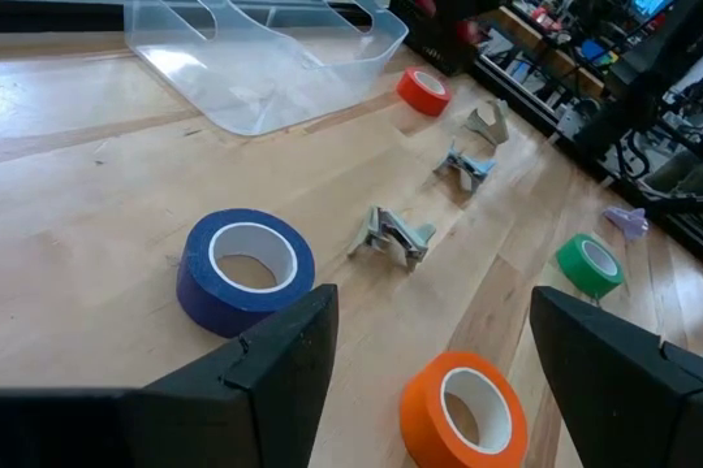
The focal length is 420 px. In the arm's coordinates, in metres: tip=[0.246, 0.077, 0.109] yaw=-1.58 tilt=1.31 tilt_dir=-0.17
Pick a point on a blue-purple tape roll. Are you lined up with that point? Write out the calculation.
Blue-purple tape roll: at (245, 265)
Going straight down, the gripper lands: below the image
Error right in the image ≈ -0.046 m
Error up in the image ≈ 0.096 m
Image right, in the arm's axes = (cos(yaw), sin(yaw)) = (cos(-1.58), sin(-1.58)) = (-0.009, -1.000)
Image up, in the arm's axes = (-sin(yaw), cos(yaw)) = (1.000, -0.009)
Move = error right × image right + error up × image up = -0.046 × (-0.009, -1.000) + 0.096 × (1.000, -0.009) = (0.096, 0.045) m
New position = tip + move = (0.246, 0.077) + (0.096, 0.045) = (0.342, 0.122) m
Distance to move = √(0.096² + 0.045²) = 0.106 m
Lined up (within 0.02 m)? 0.106 ≥ 0.02, so no
